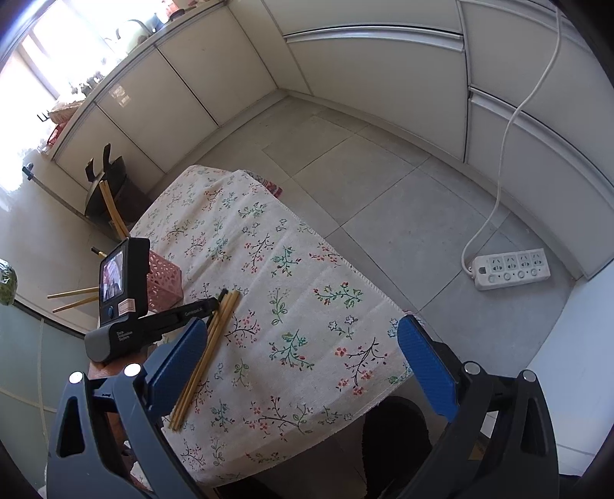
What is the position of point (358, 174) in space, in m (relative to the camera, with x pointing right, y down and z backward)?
(0.171, -0.246, -0.687)

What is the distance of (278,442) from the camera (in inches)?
7.74

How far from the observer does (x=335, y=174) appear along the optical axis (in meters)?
0.726

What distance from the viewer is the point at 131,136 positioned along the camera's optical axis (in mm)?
876

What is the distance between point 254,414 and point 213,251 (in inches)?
9.91

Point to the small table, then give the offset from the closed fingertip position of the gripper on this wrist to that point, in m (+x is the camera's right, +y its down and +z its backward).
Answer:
(292, 268), offset (-0.014, -0.018, -0.163)

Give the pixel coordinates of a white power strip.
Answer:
[510, 268]

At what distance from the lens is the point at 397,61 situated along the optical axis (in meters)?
0.382

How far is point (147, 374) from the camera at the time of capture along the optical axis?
6.3 cm

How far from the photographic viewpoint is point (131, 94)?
0.725 m

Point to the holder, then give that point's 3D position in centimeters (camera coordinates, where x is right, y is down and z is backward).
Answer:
(165,280), at (-22.3, 4.3, -33.6)

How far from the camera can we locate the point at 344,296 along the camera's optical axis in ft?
0.822

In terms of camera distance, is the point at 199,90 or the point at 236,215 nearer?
the point at 236,215

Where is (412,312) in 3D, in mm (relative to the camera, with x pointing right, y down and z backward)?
(231, 124, -453)

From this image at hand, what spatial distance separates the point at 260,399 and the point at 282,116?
3.994 ft

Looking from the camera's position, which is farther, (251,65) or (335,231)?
(251,65)

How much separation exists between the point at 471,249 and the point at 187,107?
4.418 ft

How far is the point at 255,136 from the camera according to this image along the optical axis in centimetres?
108.0

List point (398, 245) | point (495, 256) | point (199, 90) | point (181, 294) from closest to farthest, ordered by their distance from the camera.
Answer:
point (181, 294), point (495, 256), point (398, 245), point (199, 90)

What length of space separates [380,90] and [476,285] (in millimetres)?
565

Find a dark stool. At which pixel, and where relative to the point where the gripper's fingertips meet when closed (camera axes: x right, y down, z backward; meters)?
(136, 199), offset (-0.832, -0.307, -0.814)
